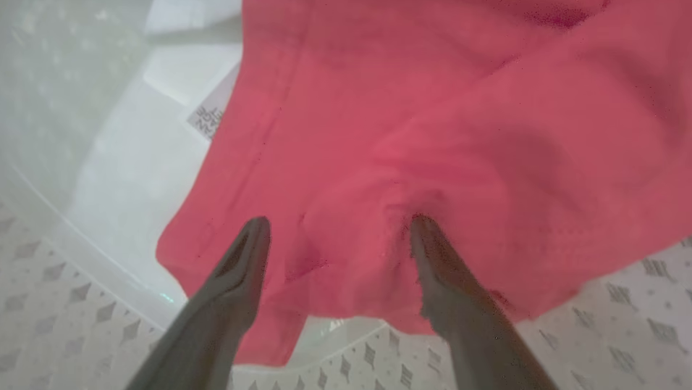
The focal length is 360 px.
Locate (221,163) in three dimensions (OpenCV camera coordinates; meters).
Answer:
(-0.050, -0.013, 0.140)

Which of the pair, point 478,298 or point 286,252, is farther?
point 286,252

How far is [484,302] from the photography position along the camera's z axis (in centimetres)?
7.9

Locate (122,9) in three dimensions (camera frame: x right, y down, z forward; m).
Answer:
(-0.079, -0.066, 0.121)

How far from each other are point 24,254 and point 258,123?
0.11 meters

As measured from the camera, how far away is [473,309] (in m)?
0.08

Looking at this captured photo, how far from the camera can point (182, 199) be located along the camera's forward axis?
15.3 centimetres

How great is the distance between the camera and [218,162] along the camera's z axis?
140 millimetres

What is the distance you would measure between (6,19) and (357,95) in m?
0.12

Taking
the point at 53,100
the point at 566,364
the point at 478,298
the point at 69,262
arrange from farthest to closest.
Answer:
the point at 69,262 > the point at 53,100 > the point at 566,364 > the point at 478,298

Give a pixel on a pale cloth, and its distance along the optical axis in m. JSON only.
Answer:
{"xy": [121, 150], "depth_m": 0.145}

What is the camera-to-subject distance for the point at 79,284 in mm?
156

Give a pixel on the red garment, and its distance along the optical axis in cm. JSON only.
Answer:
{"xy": [470, 115], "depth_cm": 10.2}

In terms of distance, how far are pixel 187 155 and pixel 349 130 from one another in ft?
0.24

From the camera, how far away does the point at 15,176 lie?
141 mm

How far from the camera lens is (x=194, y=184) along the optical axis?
0.15 m

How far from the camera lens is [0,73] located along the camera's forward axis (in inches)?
4.82

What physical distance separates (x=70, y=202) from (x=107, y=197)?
0.052ft

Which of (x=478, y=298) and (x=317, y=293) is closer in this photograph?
(x=478, y=298)
